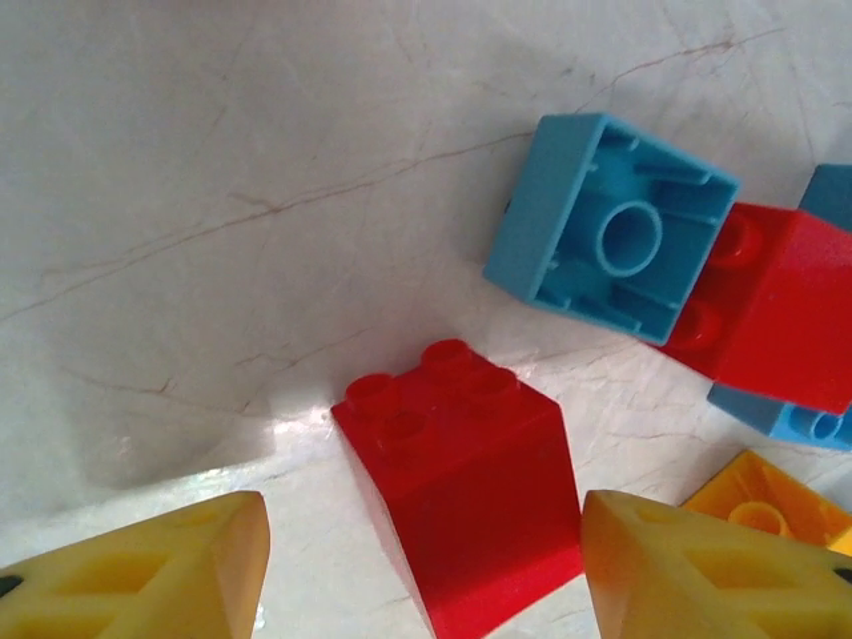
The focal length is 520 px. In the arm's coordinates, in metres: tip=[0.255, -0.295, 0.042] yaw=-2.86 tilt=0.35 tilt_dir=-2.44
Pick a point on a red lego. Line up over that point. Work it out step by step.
Red lego: at (459, 446)
Spot straight below the gripper: (422, 518)
Error right in the image ≈ 0.003 m
Error up in the image ≈ 0.019 m
Image right, in the arm's axes = (cos(yaw), sin(yaw)) = (cos(-2.86), sin(-2.86)) = (-0.961, -0.278)
Image up, in the arm's axes = (-sin(yaw), cos(yaw)) = (0.278, -0.961)
Move = error right * image right + error up * image up = 0.003 * (-0.961, -0.278) + 0.019 * (0.278, -0.961) = (0.002, -0.019) m
Target = tip + move = (0.255, -0.295) + (0.002, -0.019) = (0.257, -0.314) m
Distance to move = sqrt(0.002^2 + (-0.019)^2) = 0.019 m
Lined up already (within 0.02 m)? 0.019 < 0.02, so yes
